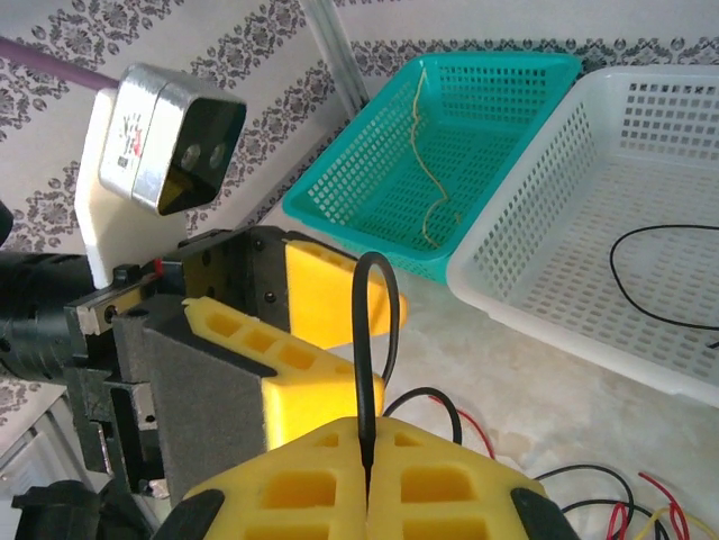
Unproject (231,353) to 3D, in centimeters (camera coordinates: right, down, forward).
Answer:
(-3.4, 2.1, 11.6)

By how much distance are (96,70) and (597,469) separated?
0.730 metres

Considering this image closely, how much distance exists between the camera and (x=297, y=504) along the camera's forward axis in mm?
72

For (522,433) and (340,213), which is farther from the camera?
(340,213)

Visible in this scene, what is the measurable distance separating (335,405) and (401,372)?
1.249 ft

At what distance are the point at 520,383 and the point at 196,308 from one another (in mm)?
382

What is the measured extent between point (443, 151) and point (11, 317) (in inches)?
24.10

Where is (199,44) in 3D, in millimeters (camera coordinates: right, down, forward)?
(-242, -348, 662)

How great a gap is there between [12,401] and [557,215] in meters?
0.784

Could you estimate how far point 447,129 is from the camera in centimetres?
70.7

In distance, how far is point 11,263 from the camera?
179mm

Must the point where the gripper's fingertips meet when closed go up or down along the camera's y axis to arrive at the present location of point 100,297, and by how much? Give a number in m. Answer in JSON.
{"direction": "up", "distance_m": 0.028}

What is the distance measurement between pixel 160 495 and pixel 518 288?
42.4cm

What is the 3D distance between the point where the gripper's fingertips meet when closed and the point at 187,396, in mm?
53

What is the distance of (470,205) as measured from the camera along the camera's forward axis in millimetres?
594

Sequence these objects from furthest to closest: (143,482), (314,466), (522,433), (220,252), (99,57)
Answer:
1. (99,57)
2. (522,433)
3. (220,252)
4. (143,482)
5. (314,466)

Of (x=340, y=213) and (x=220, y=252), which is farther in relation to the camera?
(x=340, y=213)

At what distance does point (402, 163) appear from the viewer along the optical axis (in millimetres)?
690

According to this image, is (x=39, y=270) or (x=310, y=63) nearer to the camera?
(x=39, y=270)

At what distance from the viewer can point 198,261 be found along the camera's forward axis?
169 millimetres

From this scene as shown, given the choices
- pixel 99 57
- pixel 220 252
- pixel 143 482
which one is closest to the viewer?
pixel 143 482

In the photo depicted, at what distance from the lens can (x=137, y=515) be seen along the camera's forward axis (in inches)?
19.20

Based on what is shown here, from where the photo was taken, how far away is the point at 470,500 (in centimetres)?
6.5

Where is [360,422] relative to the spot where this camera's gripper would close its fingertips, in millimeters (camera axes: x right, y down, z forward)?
(-1, -7, -10)

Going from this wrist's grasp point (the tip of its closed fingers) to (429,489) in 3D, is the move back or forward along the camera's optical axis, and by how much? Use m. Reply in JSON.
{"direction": "back", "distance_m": 0.021}

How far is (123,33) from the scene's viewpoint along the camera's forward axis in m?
0.586

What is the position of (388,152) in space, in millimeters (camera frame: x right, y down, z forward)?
(43, -186, 674)
